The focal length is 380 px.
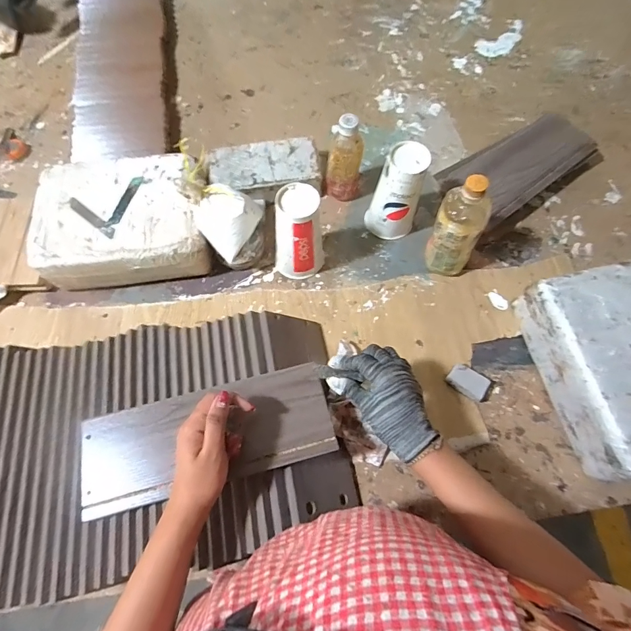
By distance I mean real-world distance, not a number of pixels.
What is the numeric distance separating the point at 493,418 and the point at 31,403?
672 mm

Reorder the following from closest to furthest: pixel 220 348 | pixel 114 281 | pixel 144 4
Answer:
pixel 220 348, pixel 114 281, pixel 144 4

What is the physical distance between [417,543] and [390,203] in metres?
0.537

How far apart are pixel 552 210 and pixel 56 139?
1038mm

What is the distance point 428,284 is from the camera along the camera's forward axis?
70.2cm

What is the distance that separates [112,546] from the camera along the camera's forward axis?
43.6cm

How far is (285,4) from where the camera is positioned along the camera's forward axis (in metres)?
0.930

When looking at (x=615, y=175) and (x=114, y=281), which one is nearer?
(x=114, y=281)

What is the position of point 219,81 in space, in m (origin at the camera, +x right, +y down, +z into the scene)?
(-0.215, -0.521, 0.853)

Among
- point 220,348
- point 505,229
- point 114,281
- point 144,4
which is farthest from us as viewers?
point 144,4

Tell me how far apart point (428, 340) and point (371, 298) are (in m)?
0.122

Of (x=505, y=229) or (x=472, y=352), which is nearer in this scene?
(x=472, y=352)

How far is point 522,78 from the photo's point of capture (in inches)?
34.72

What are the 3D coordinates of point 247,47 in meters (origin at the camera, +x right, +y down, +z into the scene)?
(-0.158, -0.619, 0.886)

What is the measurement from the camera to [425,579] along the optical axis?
8.91 inches

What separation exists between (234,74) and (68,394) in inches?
29.54

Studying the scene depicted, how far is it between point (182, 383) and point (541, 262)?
0.664m

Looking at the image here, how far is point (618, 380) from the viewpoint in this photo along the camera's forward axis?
0.530 meters

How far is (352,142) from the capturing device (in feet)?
2.082

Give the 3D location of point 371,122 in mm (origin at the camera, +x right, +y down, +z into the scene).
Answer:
(121, -422, 836)

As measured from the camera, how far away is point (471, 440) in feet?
1.929

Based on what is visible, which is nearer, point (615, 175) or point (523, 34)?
point (615, 175)

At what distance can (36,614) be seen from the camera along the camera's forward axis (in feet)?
4.114
